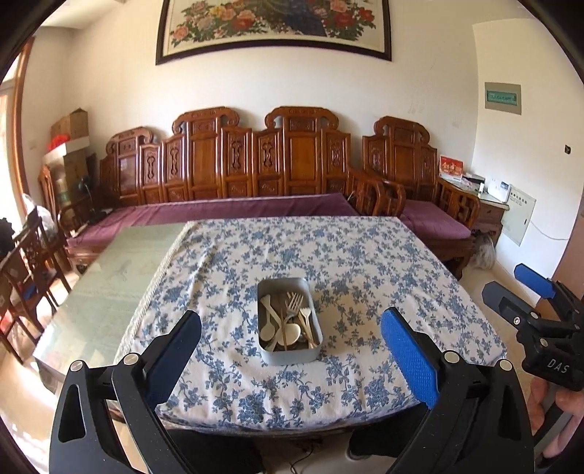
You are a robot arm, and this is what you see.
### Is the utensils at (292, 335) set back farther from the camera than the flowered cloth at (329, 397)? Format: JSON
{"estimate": true}

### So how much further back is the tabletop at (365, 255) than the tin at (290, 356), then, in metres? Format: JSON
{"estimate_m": 0.35}

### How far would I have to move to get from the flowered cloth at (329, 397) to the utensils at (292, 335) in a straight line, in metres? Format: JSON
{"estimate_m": 0.15}

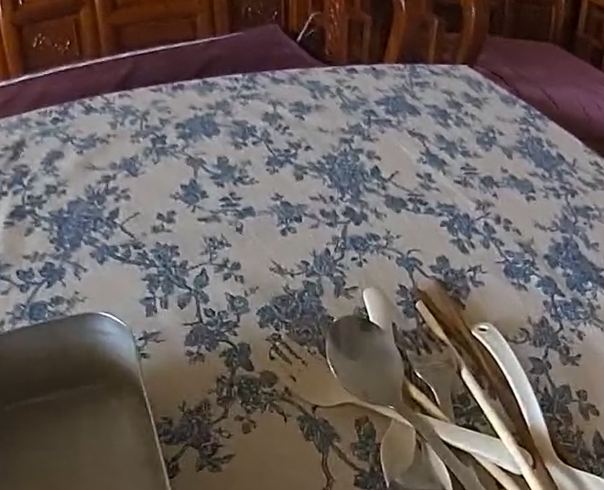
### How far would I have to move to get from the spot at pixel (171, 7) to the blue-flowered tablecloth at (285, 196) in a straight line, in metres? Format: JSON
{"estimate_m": 0.96}

